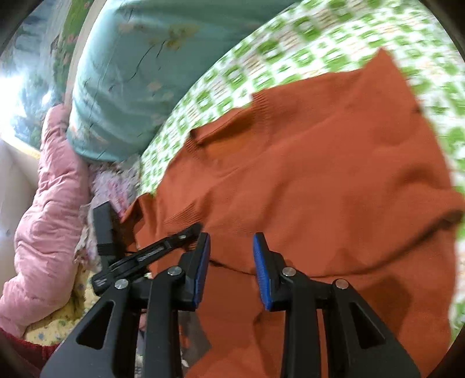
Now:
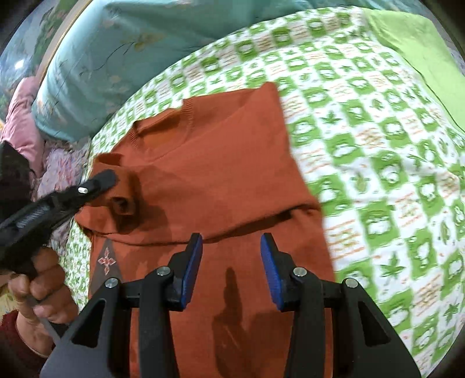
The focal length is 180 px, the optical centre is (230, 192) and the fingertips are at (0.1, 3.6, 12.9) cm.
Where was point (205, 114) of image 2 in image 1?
[287, 109]
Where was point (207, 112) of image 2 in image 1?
[288, 106]
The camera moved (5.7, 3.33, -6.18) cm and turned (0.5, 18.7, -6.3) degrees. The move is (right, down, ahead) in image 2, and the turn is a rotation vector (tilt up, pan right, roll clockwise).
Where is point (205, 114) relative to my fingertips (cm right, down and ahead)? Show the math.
In image 1: (287, 109)
Lens distortion: too large to triangulate
Depth ≈ 28.3 cm
Right of the camera ≈ -4.2 cm
Down from the camera ≈ -13.2 cm
From the fingertips = (right, down, depth) - fingertips = (-4.2, -13.2, 28.3) - (0.1, 3.6, 12.9) = (-4.3, -16.8, 15.4) cm
Between the fingers? no
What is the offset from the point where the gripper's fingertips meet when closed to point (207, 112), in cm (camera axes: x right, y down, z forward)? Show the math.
In image 1: (288, 106)
Lens distortion: too large to triangulate
Depth ≈ 28.2 cm
Right of the camera ≈ -3.9 cm
Down from the camera ≈ -13.6 cm
From the fingertips = (right, down, depth) - fingertips = (-3.9, -13.6, 28.2) - (0.1, 3.6, 12.9) = (-4.0, -17.2, 15.3) cm
Between the fingers? no
